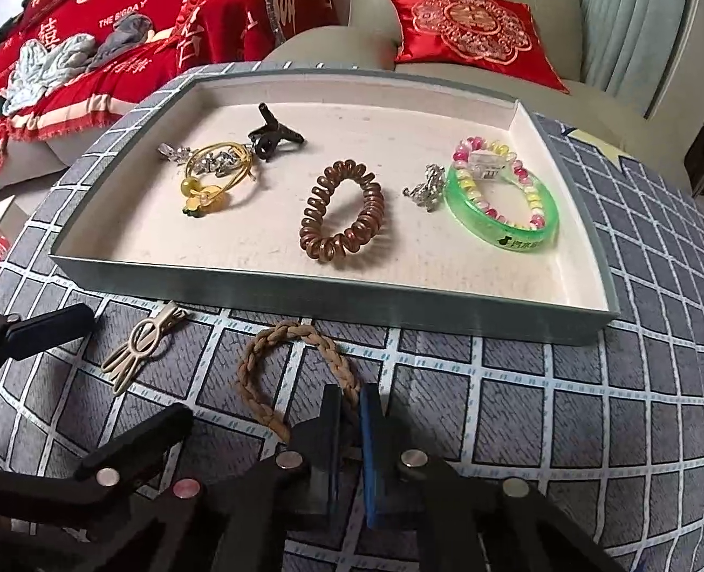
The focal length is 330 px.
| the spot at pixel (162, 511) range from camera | 4.8 cm |
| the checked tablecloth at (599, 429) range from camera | 11.7 cm |
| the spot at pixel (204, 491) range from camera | 5.9 cm |
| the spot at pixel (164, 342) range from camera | 13.8 cm |
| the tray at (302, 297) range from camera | 12.9 cm |
